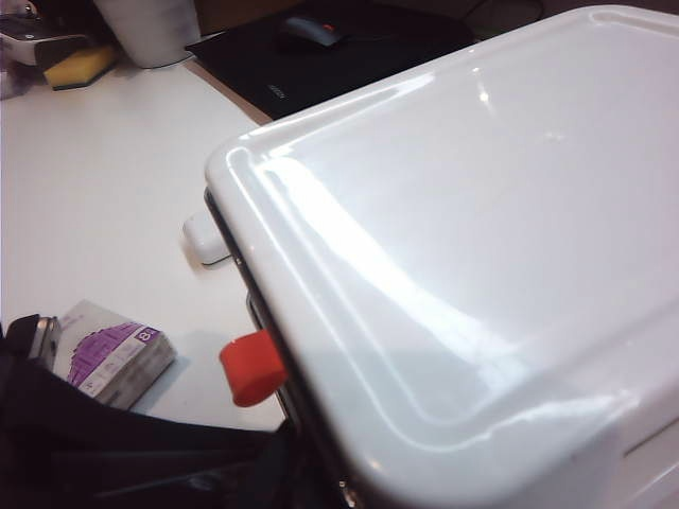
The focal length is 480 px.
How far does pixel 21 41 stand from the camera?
78.9 cm

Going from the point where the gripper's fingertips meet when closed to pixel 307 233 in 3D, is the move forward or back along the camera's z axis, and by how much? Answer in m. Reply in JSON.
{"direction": "forward", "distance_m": 0.023}

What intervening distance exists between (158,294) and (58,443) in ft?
0.750

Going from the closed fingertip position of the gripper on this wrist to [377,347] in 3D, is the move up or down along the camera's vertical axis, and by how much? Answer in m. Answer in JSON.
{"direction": "up", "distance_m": 0.020}

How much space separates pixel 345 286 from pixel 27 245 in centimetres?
45.4

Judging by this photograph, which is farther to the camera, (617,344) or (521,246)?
(521,246)

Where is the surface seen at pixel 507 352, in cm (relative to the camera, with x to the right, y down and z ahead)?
(2.8, 1.7, 8.5)

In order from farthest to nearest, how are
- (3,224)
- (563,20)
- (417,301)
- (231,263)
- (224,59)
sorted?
(224,59) → (3,224) → (231,263) → (563,20) → (417,301)

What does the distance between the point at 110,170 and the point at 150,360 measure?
0.327m

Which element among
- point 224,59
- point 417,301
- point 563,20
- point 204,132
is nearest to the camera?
point 417,301

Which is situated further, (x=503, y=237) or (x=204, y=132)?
(x=204, y=132)

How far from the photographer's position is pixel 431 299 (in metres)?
0.098

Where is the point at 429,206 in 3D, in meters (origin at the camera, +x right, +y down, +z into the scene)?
(0.021, -0.012, 0.122)

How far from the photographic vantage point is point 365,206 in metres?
0.126

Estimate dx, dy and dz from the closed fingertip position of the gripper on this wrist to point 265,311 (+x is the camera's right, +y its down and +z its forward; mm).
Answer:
(-9, -24, 12)

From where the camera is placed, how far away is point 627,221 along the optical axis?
0.105m

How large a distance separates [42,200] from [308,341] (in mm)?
526

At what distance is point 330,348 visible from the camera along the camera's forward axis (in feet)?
0.298

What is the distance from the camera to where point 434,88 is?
0.171m

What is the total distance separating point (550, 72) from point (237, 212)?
118 mm

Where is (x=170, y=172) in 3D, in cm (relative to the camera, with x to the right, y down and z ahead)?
(-18.4, -8.5, 50.8)

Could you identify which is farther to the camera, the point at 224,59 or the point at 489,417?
the point at 224,59

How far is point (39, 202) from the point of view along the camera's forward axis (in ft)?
1.672

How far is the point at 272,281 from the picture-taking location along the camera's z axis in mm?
107

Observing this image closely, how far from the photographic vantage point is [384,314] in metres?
0.096

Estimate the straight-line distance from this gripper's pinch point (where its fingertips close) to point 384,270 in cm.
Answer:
3.9

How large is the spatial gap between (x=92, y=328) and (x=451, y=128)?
0.258m
